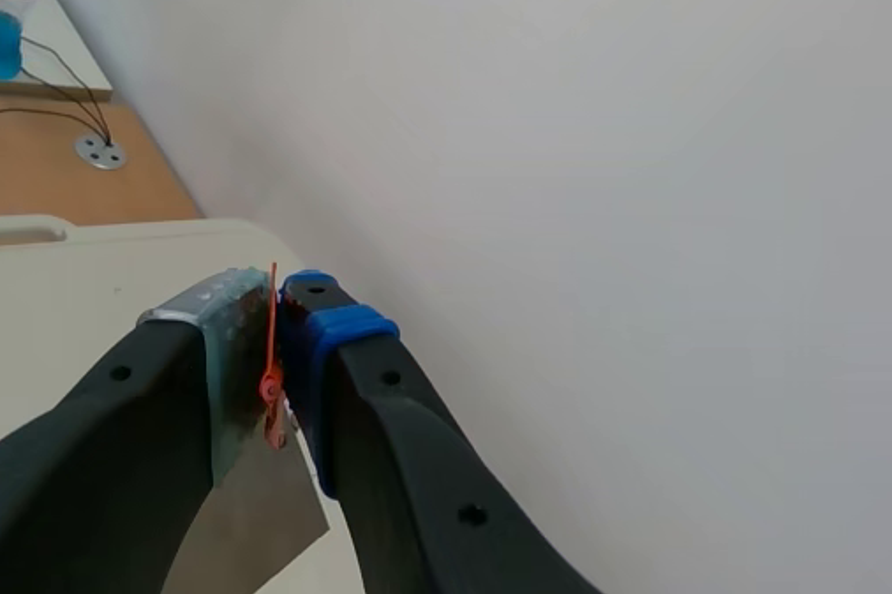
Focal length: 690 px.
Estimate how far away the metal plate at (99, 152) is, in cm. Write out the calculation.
Real size ≈ 7.4 cm
Edge pixels: (74, 144), (126, 160)
Apparent size = sqrt((126 - 74)^2 + (160 - 144)^2) = 54 px
Depth = focal length * real size / apparent size = 690 * 7.4 / 54 = 94.6 cm
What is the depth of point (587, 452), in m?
0.648
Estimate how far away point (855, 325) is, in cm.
49.5
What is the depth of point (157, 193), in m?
0.991
